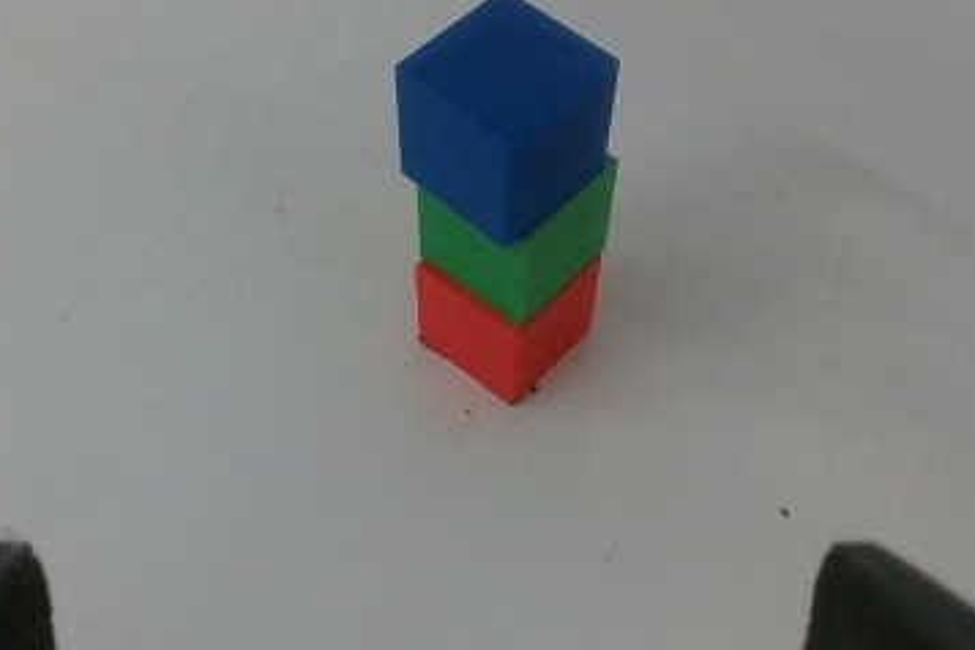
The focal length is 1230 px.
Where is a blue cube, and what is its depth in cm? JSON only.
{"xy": [509, 80], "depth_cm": 37.4}
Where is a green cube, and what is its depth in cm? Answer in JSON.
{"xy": [514, 274], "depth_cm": 41.7}
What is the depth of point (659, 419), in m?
0.473
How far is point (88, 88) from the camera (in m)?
0.588
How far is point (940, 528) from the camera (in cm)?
44.1
